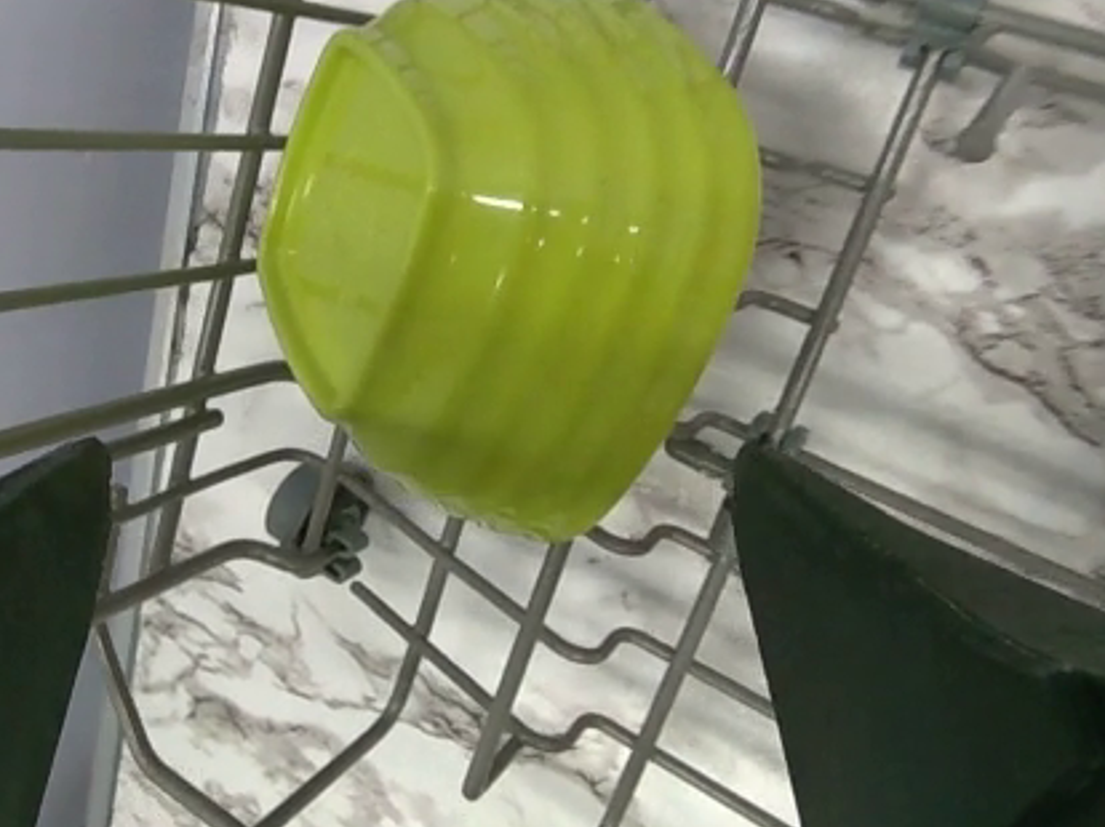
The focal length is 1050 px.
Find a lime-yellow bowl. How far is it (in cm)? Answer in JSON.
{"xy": [516, 209], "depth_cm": 15.8}
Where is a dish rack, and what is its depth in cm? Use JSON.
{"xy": [948, 22], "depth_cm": 19.3}
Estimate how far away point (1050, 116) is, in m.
0.22
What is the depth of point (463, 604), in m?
0.31
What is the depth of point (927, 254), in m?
0.24
